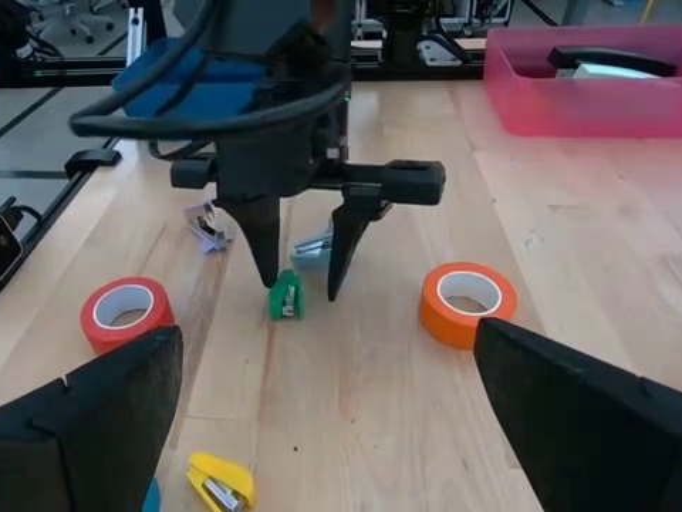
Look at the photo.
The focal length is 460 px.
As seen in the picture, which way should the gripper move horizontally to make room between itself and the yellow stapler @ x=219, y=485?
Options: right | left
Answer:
right
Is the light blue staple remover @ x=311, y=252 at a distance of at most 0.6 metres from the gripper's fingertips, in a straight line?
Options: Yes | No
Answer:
Yes
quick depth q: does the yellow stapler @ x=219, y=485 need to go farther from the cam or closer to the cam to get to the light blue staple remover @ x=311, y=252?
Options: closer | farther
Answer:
farther
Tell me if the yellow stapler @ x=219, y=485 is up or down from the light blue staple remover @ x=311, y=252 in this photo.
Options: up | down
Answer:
down
